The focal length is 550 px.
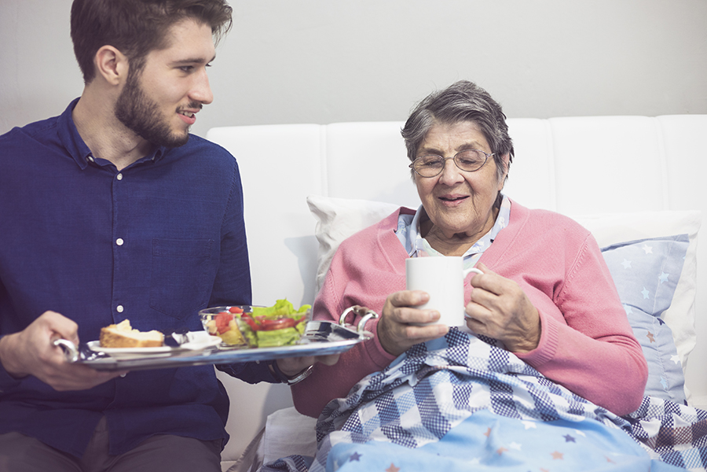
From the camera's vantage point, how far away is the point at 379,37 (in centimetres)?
208

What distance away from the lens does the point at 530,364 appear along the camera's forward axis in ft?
3.68

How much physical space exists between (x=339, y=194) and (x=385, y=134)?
24 centimetres

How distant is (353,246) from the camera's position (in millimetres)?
1484

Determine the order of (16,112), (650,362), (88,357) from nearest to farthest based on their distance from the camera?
1. (88,357)
2. (650,362)
3. (16,112)

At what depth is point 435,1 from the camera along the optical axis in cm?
207

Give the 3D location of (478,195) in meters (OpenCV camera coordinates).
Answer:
(0.31, -0.10, 1.36)

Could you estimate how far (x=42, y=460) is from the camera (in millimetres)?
1096

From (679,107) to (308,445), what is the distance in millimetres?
1865

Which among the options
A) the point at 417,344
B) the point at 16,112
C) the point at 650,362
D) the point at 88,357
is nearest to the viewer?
the point at 88,357

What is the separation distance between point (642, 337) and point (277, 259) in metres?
1.05

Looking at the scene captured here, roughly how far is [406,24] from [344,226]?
912 mm

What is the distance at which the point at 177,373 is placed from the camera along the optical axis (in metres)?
1.27

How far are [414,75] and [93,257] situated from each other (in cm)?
136

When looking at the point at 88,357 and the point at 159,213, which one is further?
the point at 159,213

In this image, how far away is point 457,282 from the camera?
0.99 m

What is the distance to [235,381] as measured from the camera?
1.65 m

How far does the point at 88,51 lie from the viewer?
123 cm

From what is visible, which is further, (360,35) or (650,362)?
(360,35)

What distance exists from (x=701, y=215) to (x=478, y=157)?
0.81 m

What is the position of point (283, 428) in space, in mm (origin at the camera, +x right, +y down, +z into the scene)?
(-190, 518, 1489)

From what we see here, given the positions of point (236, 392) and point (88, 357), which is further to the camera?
point (236, 392)

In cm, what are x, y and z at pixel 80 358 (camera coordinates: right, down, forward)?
(-41, 18, 83)
